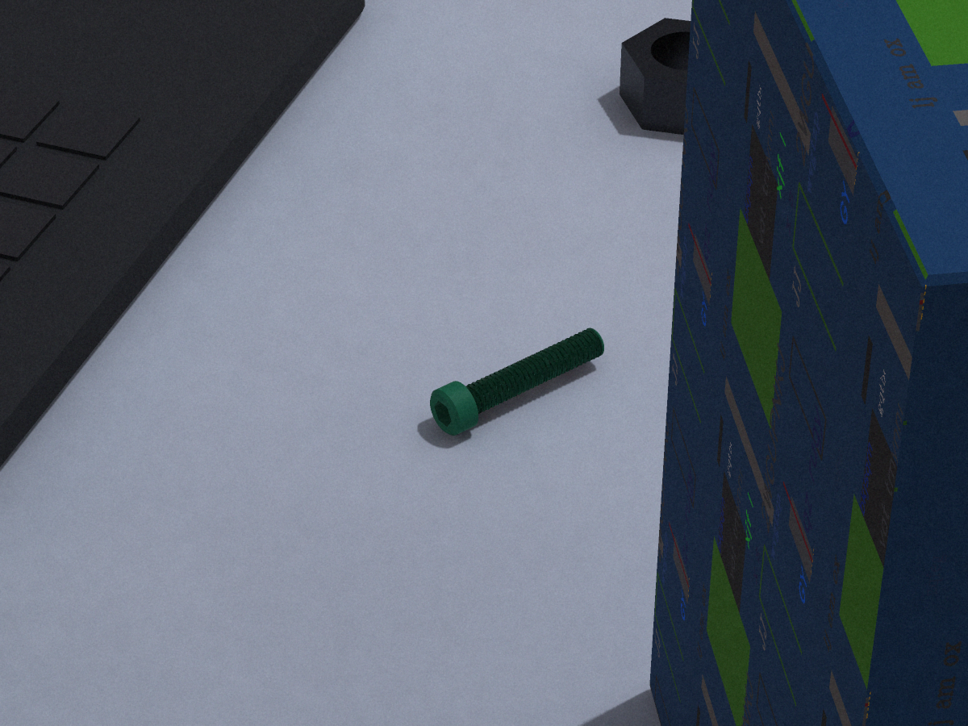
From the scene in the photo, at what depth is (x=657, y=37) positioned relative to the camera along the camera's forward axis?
56.7cm

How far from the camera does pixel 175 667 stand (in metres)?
0.432

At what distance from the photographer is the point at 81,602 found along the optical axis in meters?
0.444

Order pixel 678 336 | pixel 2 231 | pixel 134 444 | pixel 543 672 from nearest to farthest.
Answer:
pixel 678 336, pixel 543 672, pixel 134 444, pixel 2 231

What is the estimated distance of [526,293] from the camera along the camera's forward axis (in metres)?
0.515

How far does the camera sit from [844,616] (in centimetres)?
29.4

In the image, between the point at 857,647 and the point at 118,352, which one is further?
the point at 118,352

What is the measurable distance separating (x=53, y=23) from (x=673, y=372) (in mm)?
240

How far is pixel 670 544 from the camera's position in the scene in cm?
39.8

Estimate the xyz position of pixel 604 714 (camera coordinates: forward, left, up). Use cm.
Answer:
(42.4, -2.0, -5.8)

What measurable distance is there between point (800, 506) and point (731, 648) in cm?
5.3

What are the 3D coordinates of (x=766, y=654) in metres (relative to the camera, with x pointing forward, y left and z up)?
(0.337, -0.037, -0.038)

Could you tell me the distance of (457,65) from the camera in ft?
1.914

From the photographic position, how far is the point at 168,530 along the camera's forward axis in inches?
18.06

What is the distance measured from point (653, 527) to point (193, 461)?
8.6 cm

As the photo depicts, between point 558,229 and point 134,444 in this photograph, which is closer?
point 134,444

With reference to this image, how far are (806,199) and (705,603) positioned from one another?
96mm
